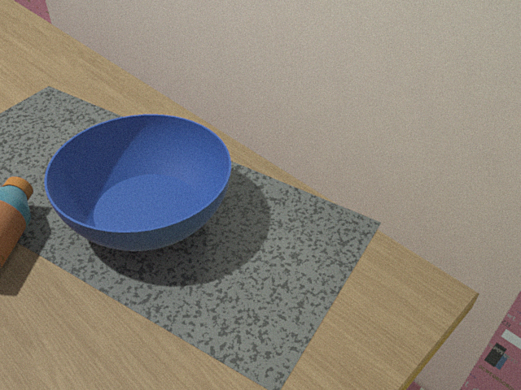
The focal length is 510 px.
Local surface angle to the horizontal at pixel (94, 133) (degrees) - 83°
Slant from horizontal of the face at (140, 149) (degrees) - 56°
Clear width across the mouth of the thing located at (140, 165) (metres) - 0.188 m
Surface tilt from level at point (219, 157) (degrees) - 73°
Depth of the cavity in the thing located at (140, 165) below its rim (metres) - 0.064 m
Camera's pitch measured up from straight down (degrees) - 47°
